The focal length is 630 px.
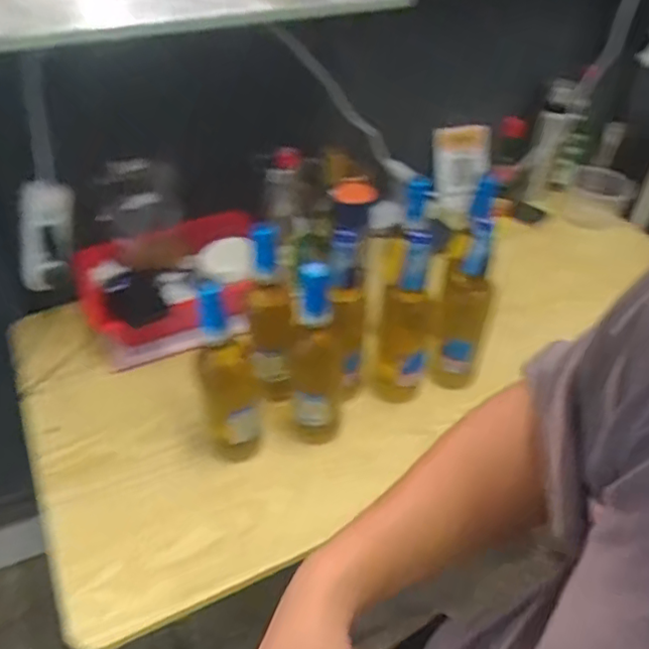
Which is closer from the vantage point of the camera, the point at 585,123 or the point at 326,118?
the point at 326,118

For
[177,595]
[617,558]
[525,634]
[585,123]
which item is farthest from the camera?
[585,123]

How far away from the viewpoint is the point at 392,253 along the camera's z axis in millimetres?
927

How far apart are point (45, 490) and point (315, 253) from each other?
21.57 inches

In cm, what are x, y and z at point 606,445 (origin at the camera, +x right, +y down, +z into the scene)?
(12.5, 5.4, 27.8)

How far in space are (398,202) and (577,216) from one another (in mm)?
383

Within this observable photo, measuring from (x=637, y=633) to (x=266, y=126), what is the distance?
96.0 cm

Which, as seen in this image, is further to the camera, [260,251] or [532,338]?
[532,338]

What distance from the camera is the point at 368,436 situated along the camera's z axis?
2.866 ft

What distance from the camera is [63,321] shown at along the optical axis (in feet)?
3.309

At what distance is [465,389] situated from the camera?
93.2 centimetres

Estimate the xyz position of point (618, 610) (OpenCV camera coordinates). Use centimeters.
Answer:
(11.8, 11.4, 25.1)

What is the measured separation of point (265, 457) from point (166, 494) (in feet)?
0.449

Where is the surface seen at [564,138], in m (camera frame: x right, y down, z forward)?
(0.487, -0.377, 1.269)

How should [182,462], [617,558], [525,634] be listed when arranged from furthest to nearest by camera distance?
[182,462] → [525,634] → [617,558]

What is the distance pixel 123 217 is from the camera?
1089mm

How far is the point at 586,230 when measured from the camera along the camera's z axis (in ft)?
4.205

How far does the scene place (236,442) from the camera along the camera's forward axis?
822 millimetres

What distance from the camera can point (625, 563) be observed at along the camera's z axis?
0.818 feet

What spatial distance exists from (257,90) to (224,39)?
3.68 inches

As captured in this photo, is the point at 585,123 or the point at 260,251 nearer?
the point at 260,251

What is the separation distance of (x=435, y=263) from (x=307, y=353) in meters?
0.421

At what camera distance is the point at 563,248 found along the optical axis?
1.256 m
